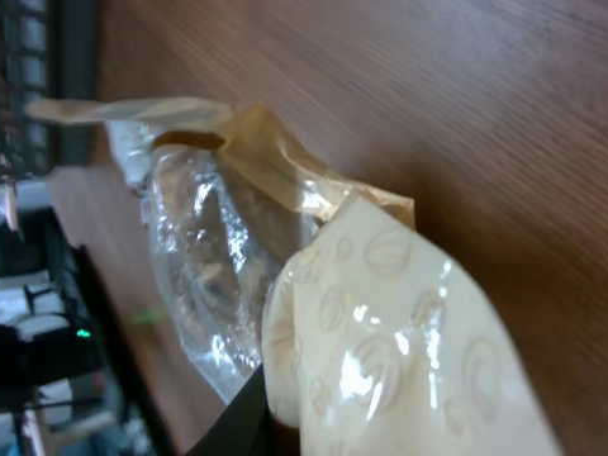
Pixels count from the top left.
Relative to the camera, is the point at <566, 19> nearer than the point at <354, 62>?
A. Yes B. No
A
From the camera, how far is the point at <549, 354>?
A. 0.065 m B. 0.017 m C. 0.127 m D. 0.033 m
C
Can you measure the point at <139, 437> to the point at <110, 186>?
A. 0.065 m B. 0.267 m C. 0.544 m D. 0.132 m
B
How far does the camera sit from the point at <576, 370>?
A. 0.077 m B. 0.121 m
B
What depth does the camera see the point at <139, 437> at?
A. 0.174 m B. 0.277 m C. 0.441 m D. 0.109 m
C
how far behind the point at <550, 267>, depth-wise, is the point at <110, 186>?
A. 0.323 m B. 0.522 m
A
